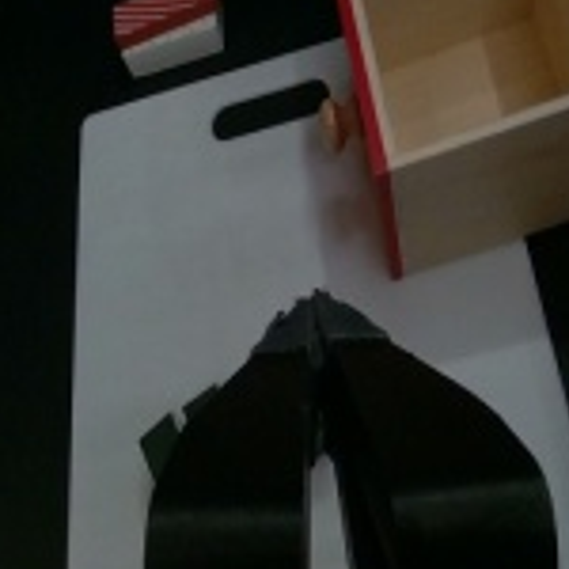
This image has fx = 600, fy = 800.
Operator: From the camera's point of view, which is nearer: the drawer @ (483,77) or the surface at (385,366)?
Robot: The surface at (385,366).
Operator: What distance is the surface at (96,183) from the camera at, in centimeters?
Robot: 42.1 centimeters.
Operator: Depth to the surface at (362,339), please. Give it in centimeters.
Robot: 11.4 centimeters.
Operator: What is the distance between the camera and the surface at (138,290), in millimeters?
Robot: 385 millimeters.
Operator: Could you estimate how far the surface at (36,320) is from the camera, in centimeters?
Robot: 39.6 centimeters.
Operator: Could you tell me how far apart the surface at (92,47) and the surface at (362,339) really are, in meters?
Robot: 0.424 meters.
